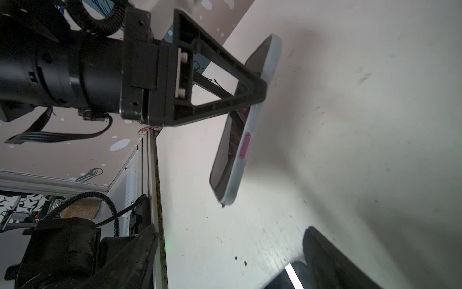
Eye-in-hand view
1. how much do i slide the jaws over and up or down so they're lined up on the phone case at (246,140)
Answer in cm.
right 1.5 centimetres; up 2.8 centimetres
